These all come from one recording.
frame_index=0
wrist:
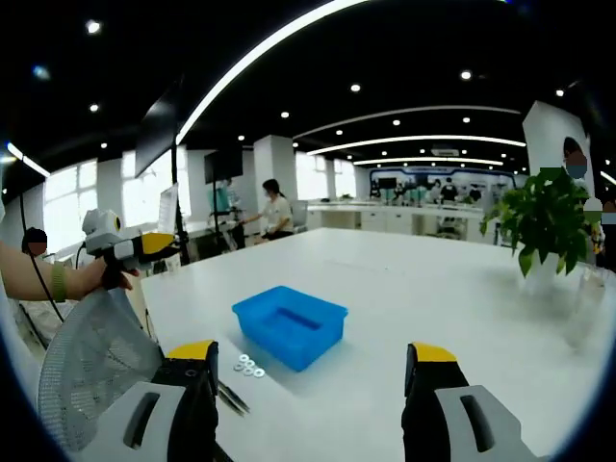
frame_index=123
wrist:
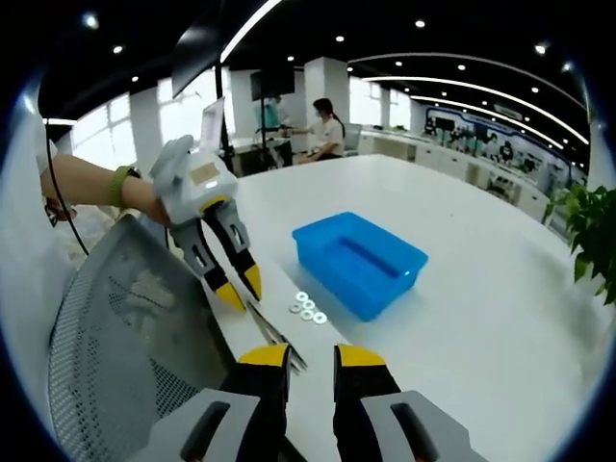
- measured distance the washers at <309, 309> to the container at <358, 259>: 0.12 m
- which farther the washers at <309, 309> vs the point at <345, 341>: the washers at <309, 309>
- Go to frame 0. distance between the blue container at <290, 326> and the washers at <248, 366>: 0.12 m
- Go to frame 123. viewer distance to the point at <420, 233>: 0.39 m
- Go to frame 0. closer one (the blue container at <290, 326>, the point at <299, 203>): the blue container at <290, 326>
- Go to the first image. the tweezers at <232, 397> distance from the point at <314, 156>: 5.92 m
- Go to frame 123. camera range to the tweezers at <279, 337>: 0.22 m
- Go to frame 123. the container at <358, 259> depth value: 0.32 m
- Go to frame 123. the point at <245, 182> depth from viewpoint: 0.70 m
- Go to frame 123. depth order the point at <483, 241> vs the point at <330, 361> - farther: the point at <483, 241>
